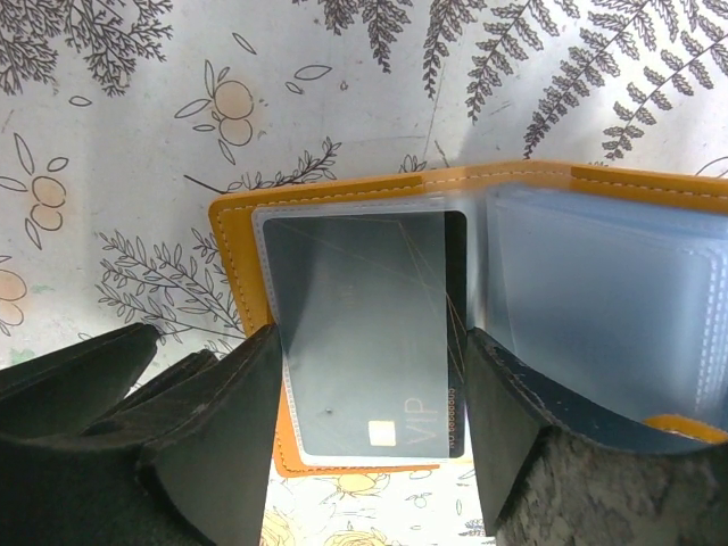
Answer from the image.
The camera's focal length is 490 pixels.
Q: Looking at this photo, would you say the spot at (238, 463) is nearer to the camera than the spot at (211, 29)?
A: Yes
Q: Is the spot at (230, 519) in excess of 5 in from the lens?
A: No
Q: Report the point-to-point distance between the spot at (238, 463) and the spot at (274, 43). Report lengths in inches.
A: About 3.9 in
